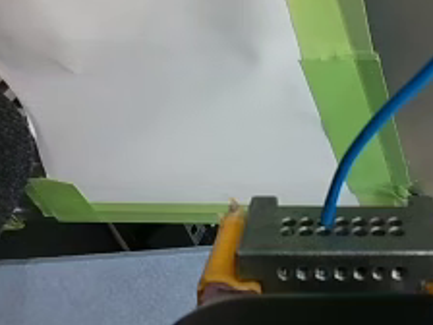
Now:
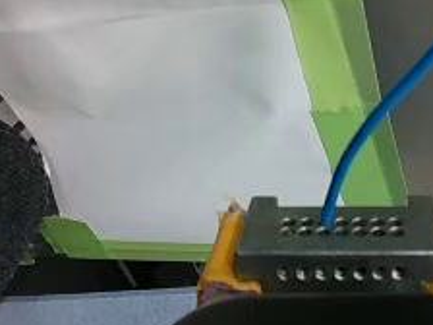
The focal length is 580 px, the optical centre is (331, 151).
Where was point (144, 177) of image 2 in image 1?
[130, 135]
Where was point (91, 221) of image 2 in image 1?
[77, 183]
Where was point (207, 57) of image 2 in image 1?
[191, 3]
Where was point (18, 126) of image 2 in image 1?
[1, 86]
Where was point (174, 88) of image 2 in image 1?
[158, 38]
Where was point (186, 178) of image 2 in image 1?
[174, 136]
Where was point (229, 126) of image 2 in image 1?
[215, 79]
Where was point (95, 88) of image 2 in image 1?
[76, 41]
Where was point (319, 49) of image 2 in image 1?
out of view
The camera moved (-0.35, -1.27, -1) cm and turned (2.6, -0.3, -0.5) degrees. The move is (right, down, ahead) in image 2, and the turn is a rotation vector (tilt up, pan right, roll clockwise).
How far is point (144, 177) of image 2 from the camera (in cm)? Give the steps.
In image 1: (130, 135)
Lens distortion: small
Corrected for the turn = (130, 135) rotated by (-2.6, 0.3, 0.5) degrees = (133, 160)
Parallax in y = 160 − 177 = -17 px
Pixels from centre = 160 − 151 = 9 px
Depth = (focal length × move down − pixels from centre × move ahead) / parallax = (580 × (-1.27) − 9 × (-1)) / (-17) = (-736.6 − (-9)) / (-17) = -727.6 / (-17) = 42.8 cm
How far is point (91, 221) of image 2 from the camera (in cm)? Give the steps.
In image 1: (77, 183)
Lens distortion: small
Corrected for the turn = (77, 183) rotated by (-2.6, 0.3, 0.5) degrees = (79, 207)
Parallax in y = 207 − 221 = -14 px
Pixels from centre = 207 − 151 = 56 px
Depth = (focal length × move down − pixels from centre × move ahead) / parallax = (580 × (-1.27) − 56 × (-1)) / (-14) = (-736.6 − (-56)) / (-14) = -680.6 / (-14) = 48.6 cm
